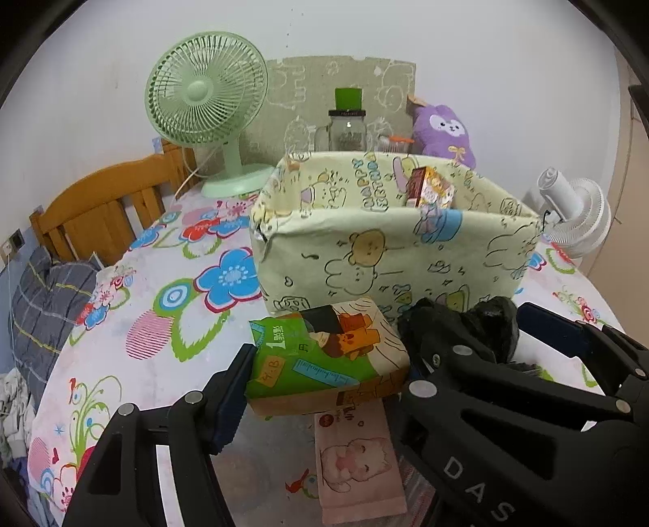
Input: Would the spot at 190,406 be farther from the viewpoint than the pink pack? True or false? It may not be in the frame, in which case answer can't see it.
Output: False.
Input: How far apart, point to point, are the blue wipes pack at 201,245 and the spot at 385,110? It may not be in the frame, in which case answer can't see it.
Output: can't see it
